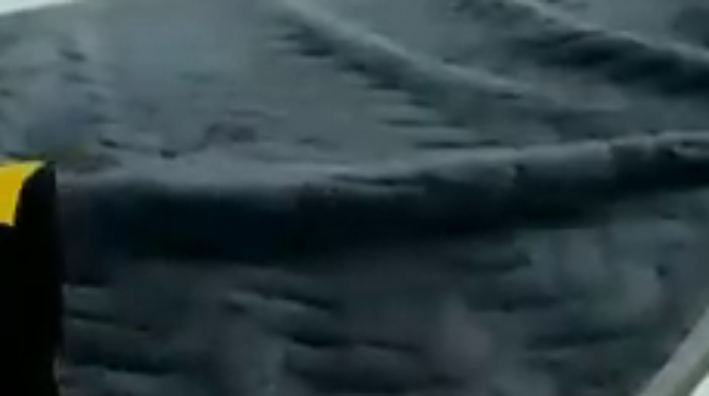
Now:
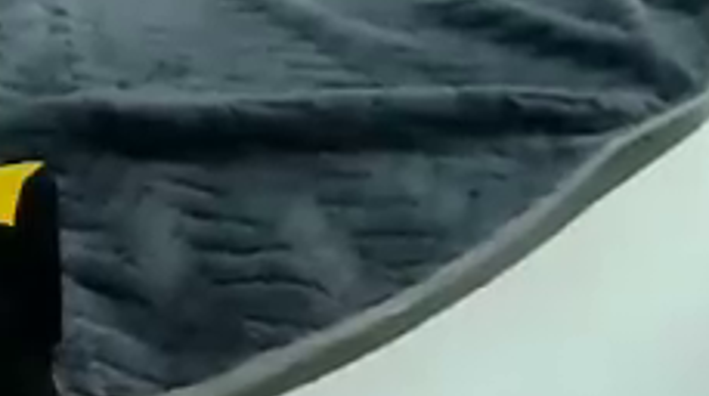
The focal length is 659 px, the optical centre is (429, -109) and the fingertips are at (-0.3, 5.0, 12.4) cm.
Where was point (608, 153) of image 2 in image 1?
out of view
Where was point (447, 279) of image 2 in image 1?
[662, 392]
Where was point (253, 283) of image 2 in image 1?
out of view
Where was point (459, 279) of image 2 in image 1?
[675, 389]
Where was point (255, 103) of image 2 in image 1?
[360, 180]
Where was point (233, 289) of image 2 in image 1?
out of view
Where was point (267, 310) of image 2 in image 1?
out of view
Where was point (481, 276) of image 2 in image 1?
[693, 380]
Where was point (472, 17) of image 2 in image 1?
[581, 53]
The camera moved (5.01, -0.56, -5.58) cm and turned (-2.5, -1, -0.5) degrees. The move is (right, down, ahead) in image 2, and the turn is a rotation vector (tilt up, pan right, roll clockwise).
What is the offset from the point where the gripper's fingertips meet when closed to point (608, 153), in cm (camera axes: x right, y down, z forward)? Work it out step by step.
In image 1: out of view, so can't triangulate
Estimated depth ≈ 22.5 cm
Right of the camera ≈ 6.7 cm
Down from the camera ≈ 9.7 cm
Offset = (right, down, depth) - fingertips = (6.7, 9.7, 22.5) - (-0.3, 5.0, 12.4) = (7.0, 4.7, 10.1) cm
Is that point where the fingertips would close? no
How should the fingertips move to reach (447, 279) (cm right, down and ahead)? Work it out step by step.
In image 1: (662, 392)
Lens distortion: too large to triangulate
Estimated depth ≈ 17.0 cm
Right of the camera ≈ 0.5 cm
Down from the camera ≈ 11.5 cm
Offset = (right, down, depth) - fingertips = (0.5, 11.5, 17.0) - (-0.3, 5.0, 12.4) = (0.8, 6.5, 4.6) cm
Is that point where the fingertips would close? no
